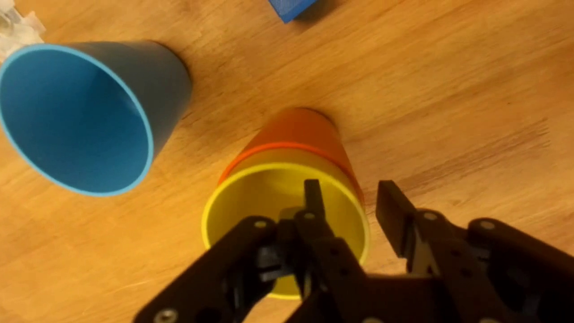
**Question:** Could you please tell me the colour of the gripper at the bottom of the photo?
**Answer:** Black

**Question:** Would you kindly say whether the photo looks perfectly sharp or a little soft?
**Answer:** A little soft

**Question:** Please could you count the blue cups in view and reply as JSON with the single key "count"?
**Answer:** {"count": 1}

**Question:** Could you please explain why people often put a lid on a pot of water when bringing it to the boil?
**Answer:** A lid keeps the heat in, so the water boils sooner.

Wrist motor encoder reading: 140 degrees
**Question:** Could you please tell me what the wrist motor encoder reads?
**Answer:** The wrist motor encoder reads 140 degrees.

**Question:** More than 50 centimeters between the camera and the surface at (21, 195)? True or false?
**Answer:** false

